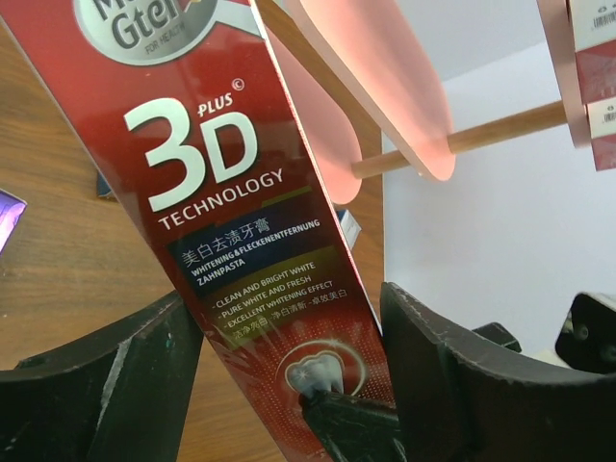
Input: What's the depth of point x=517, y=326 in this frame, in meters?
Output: 0.626m
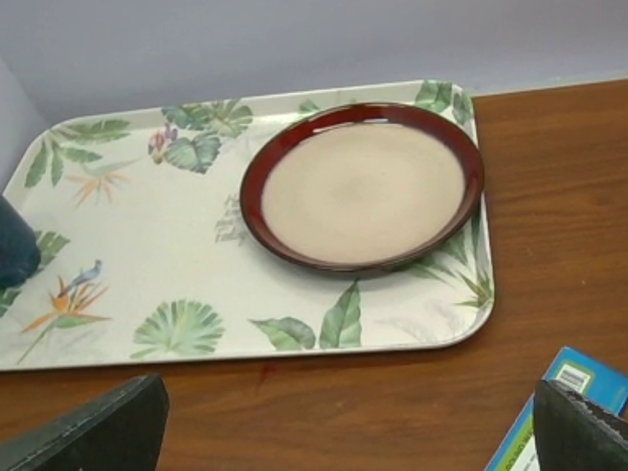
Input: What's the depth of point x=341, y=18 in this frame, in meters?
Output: 0.622m
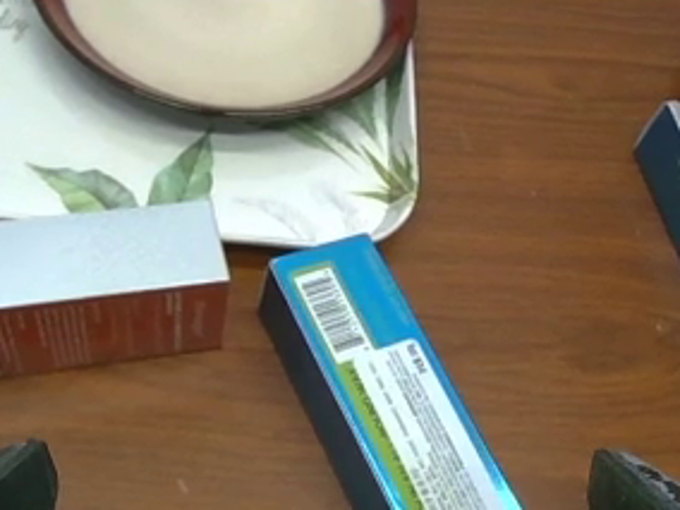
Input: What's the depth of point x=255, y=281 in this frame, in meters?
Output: 0.435m
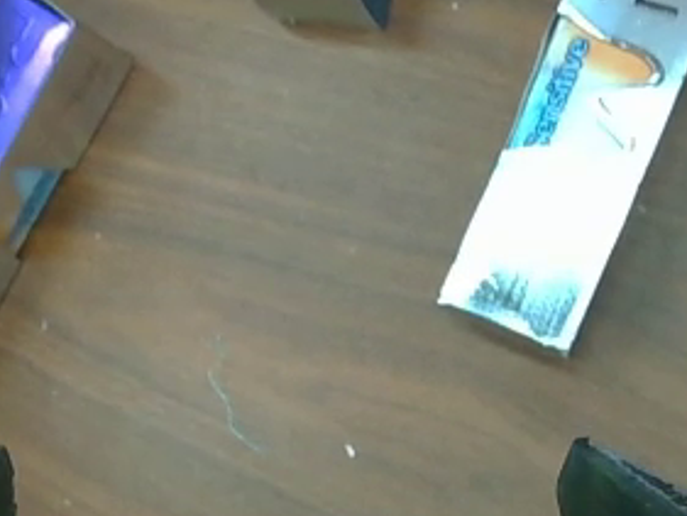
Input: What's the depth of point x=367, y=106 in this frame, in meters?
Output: 0.387m
